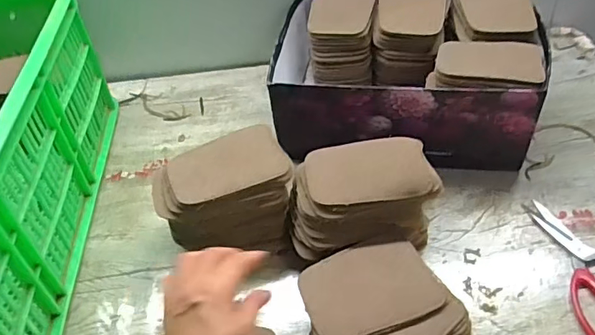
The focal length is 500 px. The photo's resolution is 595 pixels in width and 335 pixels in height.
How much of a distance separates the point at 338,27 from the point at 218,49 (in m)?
0.327

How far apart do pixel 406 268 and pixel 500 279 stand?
113mm

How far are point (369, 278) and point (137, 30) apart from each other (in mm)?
627

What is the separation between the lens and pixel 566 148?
64.0cm

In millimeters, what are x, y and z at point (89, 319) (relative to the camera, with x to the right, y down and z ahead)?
(-217, 159, 520)

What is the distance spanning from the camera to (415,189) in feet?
1.583

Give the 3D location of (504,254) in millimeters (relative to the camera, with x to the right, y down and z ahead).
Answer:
(220, 93, 529)

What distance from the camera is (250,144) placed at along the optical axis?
53.8 cm

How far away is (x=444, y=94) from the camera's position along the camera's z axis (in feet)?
1.804

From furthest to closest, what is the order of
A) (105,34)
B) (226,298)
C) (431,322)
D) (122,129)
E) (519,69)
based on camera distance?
(105,34), (122,129), (519,69), (431,322), (226,298)

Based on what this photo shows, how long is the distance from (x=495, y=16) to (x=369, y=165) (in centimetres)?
29.4

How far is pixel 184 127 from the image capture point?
0.741 m

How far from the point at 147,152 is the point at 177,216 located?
0.766 ft

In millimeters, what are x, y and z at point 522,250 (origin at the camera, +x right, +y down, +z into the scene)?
(241, 88, 531)

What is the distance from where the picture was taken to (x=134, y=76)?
2.920ft

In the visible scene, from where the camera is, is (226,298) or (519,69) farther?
(519,69)

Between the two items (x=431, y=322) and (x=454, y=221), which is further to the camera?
(x=454, y=221)

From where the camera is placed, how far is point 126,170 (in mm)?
681

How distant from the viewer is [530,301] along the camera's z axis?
488 millimetres

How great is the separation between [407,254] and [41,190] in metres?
0.378

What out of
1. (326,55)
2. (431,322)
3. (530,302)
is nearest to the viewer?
(431,322)

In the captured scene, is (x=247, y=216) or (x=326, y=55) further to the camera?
(x=326, y=55)

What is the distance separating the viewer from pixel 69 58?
630 millimetres
